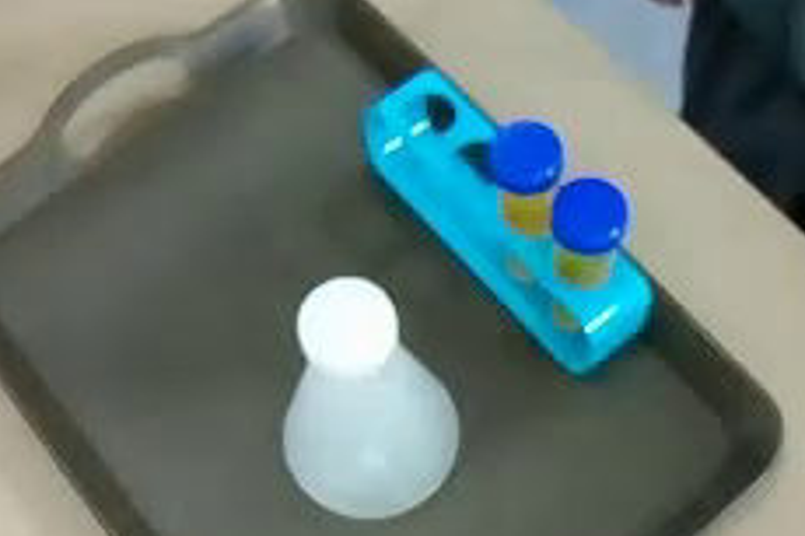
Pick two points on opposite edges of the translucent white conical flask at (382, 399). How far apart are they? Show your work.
Real size ≈ 7.1 cm
Endpoints: (295, 399), (449, 399)
Apparent size = 449 - 295 = 154 px
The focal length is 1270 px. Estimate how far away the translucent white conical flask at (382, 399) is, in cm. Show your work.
Distance = focal length · real size / apparent size = 1270 · 7.1 / 154 = 58.6 cm
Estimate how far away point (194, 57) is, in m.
0.701
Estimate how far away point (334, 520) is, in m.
0.603
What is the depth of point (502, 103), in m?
0.711
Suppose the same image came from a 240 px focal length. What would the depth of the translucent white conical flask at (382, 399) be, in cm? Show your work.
Distance = focal length · real size / apparent size = 240 · 7.1 / 154 = 11.1 cm
